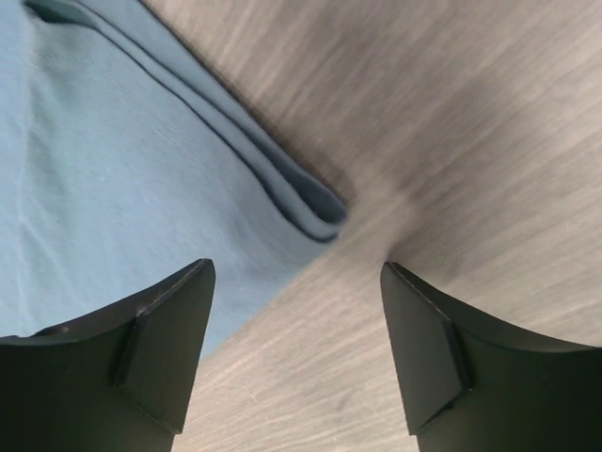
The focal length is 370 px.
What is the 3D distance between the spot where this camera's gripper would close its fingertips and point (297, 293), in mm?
33

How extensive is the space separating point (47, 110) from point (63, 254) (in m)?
0.109

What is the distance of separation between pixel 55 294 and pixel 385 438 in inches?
10.53

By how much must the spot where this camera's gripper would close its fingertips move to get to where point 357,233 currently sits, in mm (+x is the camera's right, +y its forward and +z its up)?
(25, 0, 15)

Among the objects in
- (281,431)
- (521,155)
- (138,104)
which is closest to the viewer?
(521,155)

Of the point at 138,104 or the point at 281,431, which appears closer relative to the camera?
the point at 138,104

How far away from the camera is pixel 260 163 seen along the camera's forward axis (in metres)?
0.151

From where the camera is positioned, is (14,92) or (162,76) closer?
(162,76)

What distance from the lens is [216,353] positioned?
0.768 feet

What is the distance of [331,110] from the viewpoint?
0.130 meters

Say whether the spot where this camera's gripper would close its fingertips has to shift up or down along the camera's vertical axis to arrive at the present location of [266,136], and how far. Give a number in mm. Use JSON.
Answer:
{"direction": "up", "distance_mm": 53}

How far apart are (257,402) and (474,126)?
0.213 meters

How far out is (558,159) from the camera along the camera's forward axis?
4.27 inches

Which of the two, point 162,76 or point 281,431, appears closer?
point 162,76

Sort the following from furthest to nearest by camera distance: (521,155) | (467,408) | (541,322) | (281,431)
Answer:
(281,431) → (541,322) → (521,155) → (467,408)

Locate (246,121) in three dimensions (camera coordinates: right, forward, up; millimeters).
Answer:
(-22, 145, 41)

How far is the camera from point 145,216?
199 mm

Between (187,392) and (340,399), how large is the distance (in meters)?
0.115

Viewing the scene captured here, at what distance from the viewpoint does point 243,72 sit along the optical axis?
5.39 inches

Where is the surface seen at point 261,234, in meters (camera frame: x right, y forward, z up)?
(-0.019, 0.171, -0.004)

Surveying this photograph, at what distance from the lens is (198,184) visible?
0.566 ft

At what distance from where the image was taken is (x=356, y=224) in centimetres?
14.8

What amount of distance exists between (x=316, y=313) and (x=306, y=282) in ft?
0.059

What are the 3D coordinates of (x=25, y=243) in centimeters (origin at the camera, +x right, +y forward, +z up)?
(-20.7, 27.3, -1.3)

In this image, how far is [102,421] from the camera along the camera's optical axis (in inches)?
2.78

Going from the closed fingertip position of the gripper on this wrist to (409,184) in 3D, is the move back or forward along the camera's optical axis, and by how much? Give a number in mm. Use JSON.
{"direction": "back", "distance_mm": 18}

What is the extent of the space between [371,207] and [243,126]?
0.198 ft
